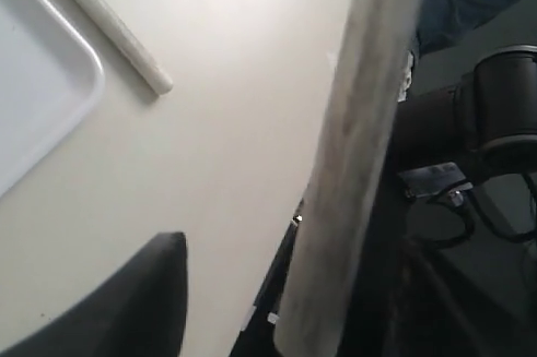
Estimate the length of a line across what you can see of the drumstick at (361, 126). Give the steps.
Real size ≈ 1.0 cm
Edge pixels: (325, 118), (389, 133)
Size in pixels = √((389 - 325)² + (133 - 118)²) = 66 px
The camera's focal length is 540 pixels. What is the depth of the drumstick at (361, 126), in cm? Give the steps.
Distance from the camera = focal length × real size / size in pixels = 540 × 1.0 / 66 = 8.2 cm
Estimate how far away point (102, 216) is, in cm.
32.7
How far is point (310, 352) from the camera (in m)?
0.083
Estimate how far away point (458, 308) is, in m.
0.086
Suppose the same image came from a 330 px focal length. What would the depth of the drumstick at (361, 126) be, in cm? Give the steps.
Distance from the camera = focal length × real size / size in pixels = 330 × 1.0 / 66 = 5.0 cm
